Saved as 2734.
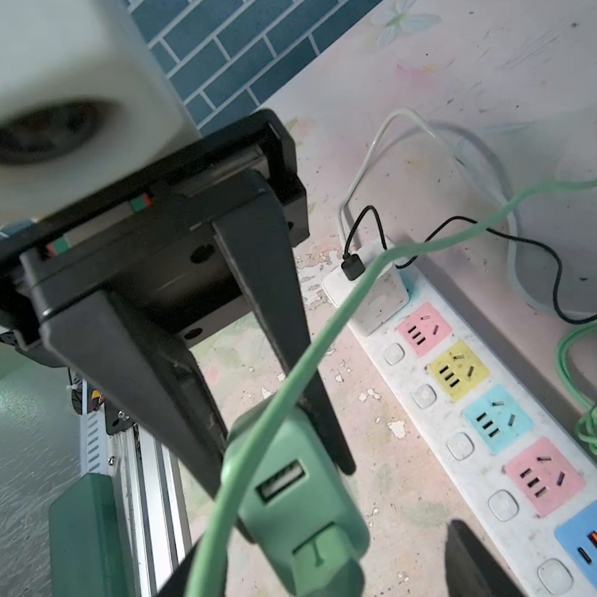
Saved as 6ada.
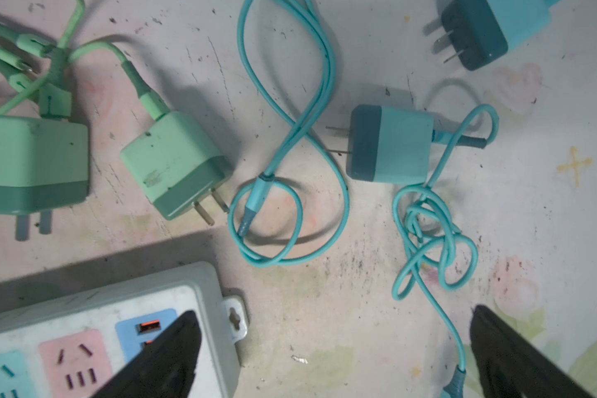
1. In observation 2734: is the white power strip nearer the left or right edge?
right
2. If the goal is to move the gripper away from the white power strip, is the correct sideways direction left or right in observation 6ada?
right
